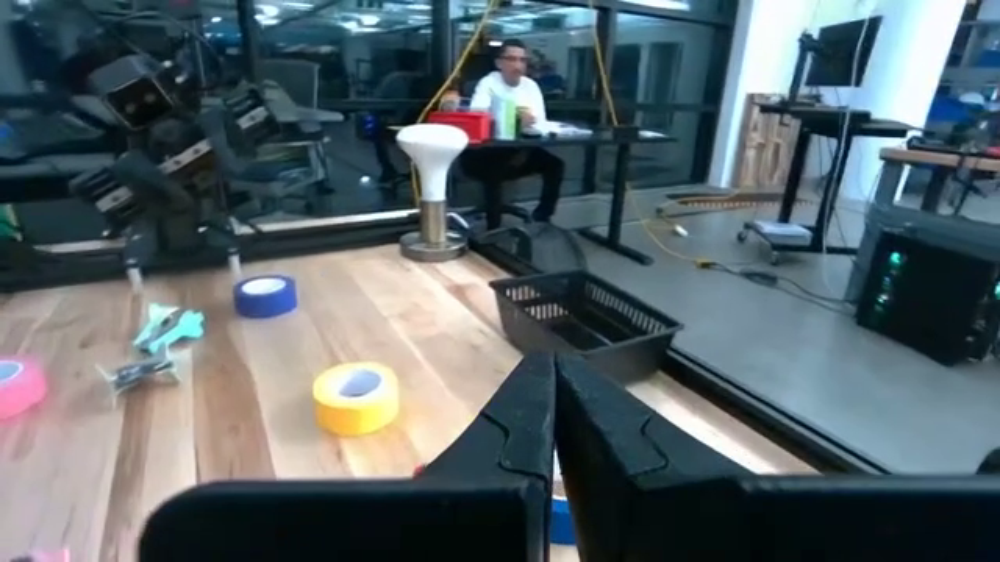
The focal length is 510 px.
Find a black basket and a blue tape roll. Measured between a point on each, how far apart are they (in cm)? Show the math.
Black basket: pixel (567, 313), depth ≈ 53.9 cm
Blue tape roll: pixel (266, 297), depth ≈ 52.1 cm
Gap across the image ≈ 31.4 cm
Depth gap = 53.9 − 52.1 = 1.8 cm
Total distance = √(gap across the image² + depth gap²) = √(31.4² + 1.8²) = 31.5 cm
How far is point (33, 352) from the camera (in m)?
0.45
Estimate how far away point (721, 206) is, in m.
4.66
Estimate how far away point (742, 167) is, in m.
5.11
